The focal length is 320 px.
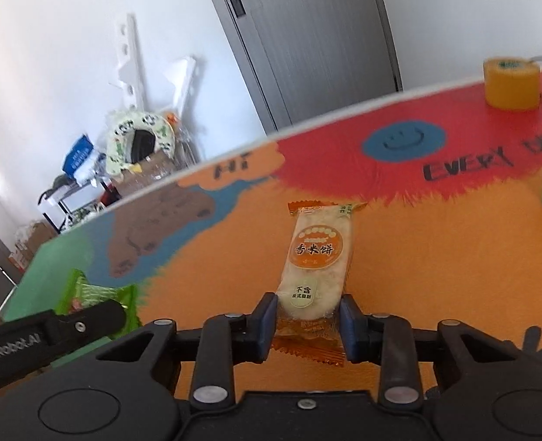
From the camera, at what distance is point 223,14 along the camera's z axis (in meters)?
1.452

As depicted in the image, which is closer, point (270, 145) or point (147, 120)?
point (270, 145)

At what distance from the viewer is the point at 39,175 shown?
190.6 cm

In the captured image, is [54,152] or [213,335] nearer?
[213,335]

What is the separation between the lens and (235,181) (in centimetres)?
38.8

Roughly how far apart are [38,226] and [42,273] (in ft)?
7.067

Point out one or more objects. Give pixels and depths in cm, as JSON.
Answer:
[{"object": "mat", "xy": [450, 263], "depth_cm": 19.4}, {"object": "yellow tape roll", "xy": [511, 84], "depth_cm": 28.1}, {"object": "orange-and-white rice cracker packet", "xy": [320, 250], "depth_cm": 15.0}]

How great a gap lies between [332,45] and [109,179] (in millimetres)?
1435

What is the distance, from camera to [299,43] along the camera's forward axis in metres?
1.573

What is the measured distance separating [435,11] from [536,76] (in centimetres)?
100.2

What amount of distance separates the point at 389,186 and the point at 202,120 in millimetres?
1694

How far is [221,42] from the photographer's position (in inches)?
60.64

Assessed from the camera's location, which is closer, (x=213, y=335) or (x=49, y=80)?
(x=213, y=335)

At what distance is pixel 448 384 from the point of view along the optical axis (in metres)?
0.066

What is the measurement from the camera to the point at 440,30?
100.7 centimetres

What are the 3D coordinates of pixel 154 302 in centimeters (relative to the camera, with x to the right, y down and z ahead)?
(-10.8, 7.3, 27.9)

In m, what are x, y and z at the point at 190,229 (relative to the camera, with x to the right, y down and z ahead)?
(-0.088, 0.009, 0.346)

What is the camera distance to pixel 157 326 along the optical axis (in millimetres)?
88
